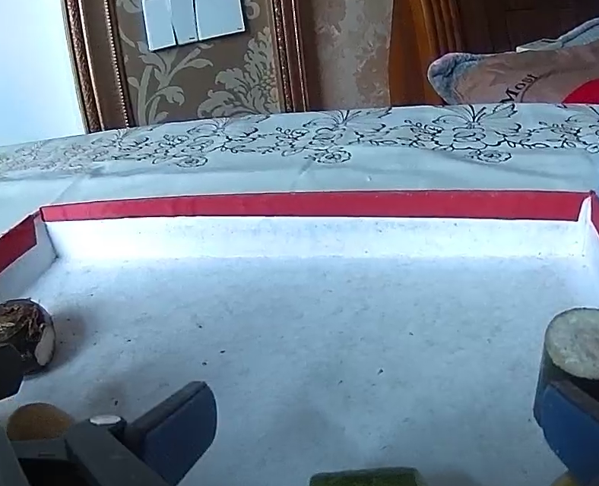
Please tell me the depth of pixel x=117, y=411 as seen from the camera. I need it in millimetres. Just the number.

210

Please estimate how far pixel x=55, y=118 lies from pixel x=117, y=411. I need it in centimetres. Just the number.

79.0

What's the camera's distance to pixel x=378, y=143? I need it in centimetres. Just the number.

44.3

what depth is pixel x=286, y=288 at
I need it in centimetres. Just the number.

26.9

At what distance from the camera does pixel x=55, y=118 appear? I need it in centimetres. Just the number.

87.2

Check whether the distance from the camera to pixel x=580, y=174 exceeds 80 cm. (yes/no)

no

